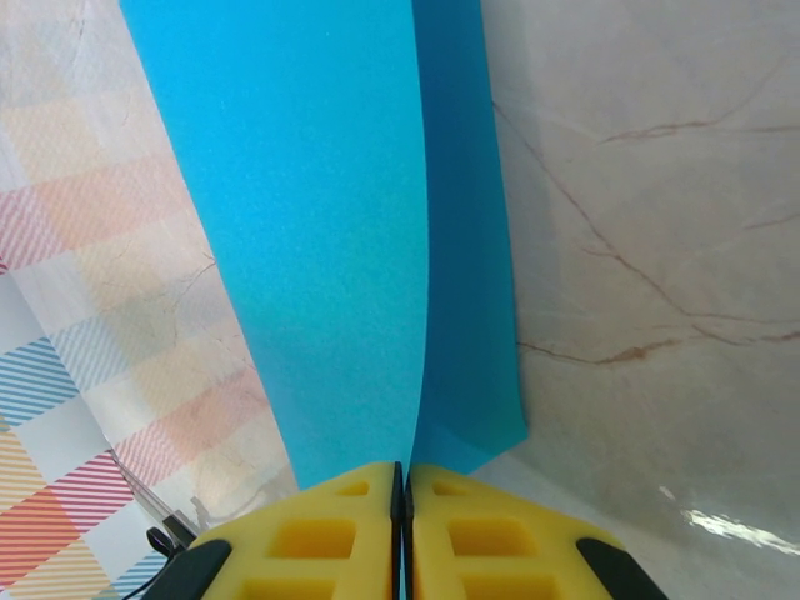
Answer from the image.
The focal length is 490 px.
**Is the blue paper near <288, 99> right of the gripper or left of it? Tell me briefly.**
My answer: left.

**Please tell me how far I should go up or down in the tool frame to center on the blue paper near <288, 99>. Answer in a sentence.**
Moving 6.6 centimetres up aligns it.

**What's the along-axis gap between the gripper tips and the blue paper near <288, 99>? Answer in a sentence.**
It's 3.1 centimetres.

